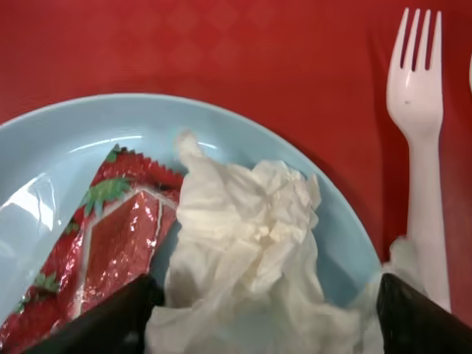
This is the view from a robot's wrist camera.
> gap between jaw tips and the red snack wrapper at column 103, row 236?
~6.3 centimetres
> Give the along-axis distance from the fingertip plane to the white fork at column 416, row 129.
~6.5 centimetres
> Need the left-right offset of the crumpled white tissue at column 241, row 247 wrt the fingertips.
0.9 centimetres to the left
> Along the gripper's pointing direction, would the light blue plate at column 15, row 197 lie beyond a 5.6 centimetres advance? (Y/N)
N
